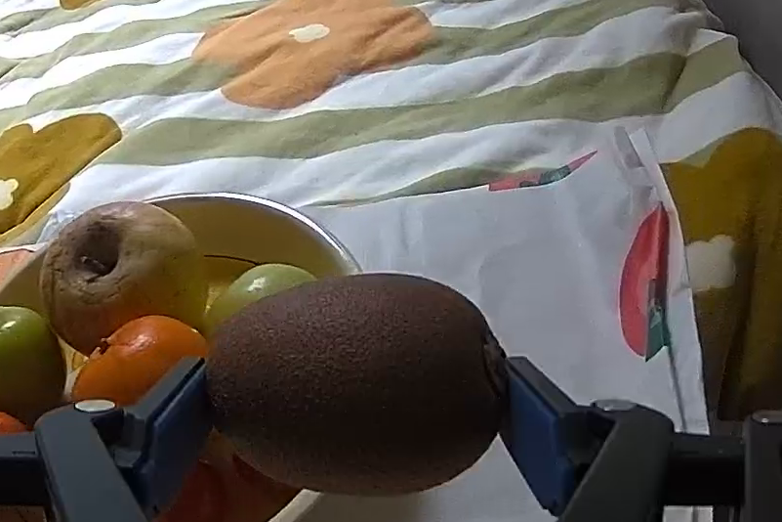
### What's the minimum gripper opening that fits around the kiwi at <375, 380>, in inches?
2.1 inches.

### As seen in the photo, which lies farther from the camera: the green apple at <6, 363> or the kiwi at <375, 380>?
The green apple.

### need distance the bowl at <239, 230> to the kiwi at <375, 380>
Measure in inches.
9.3 inches.

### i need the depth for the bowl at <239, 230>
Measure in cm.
34.7 centimeters.

